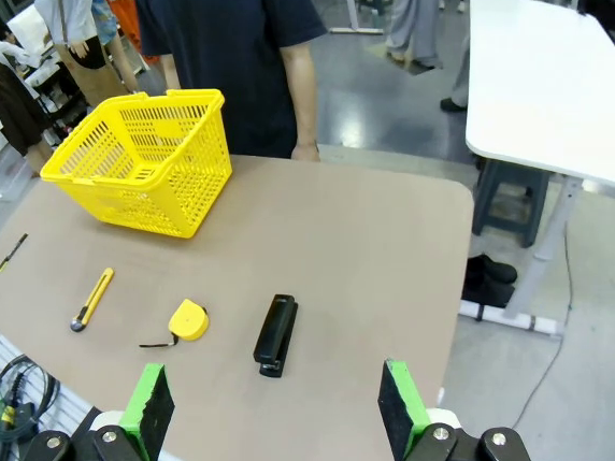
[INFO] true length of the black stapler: 12.1 centimeters
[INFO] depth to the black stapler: 53.4 centimeters
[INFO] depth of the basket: 56.7 centimeters
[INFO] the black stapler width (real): 3.9 centimeters
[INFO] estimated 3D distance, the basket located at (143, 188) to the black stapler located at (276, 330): 28.9 centimeters
